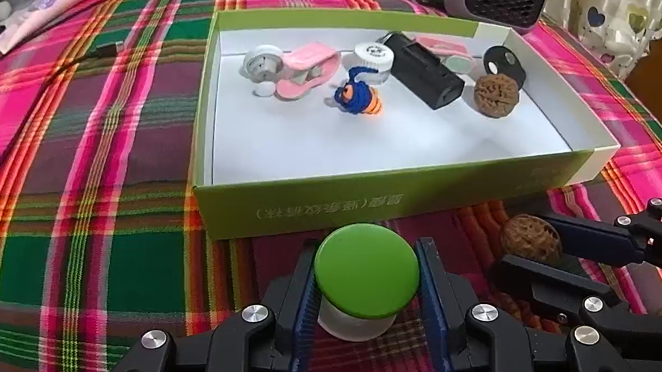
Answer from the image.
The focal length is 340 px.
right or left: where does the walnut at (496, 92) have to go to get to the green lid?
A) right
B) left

B

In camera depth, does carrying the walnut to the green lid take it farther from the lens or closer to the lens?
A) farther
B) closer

B

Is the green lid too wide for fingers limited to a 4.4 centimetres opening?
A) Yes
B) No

B

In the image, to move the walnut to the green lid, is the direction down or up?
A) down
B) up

A

